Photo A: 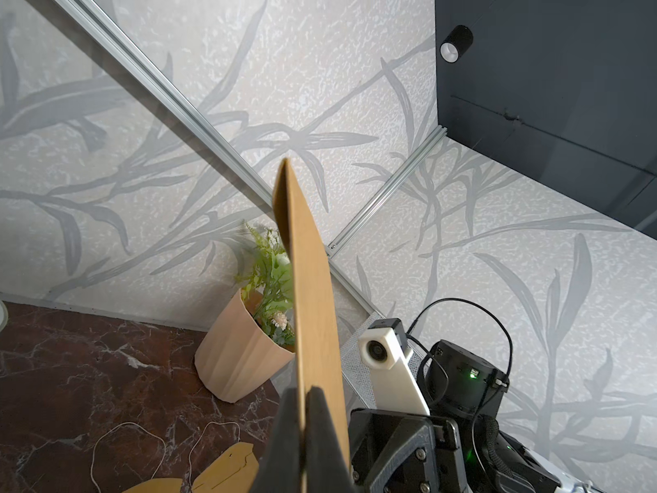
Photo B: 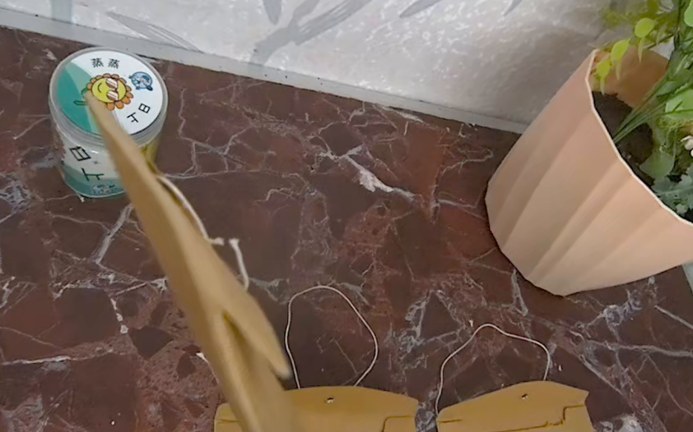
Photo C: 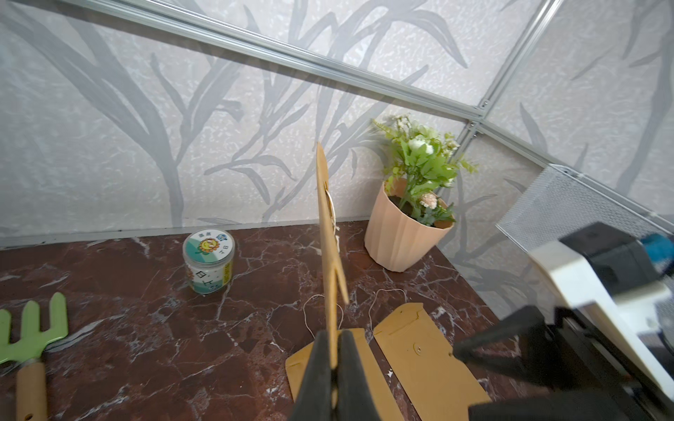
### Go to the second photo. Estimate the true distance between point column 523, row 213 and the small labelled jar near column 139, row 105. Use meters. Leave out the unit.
0.378

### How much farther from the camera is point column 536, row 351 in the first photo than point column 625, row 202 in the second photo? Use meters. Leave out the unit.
0.255

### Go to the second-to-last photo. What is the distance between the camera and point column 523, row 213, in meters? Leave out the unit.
0.569

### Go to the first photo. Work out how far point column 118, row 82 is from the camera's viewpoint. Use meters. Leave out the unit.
0.356

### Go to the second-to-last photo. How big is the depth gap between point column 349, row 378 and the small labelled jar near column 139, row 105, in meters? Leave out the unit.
0.075

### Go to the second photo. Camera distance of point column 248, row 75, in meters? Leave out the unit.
0.596

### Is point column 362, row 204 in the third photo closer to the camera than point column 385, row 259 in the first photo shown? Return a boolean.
true

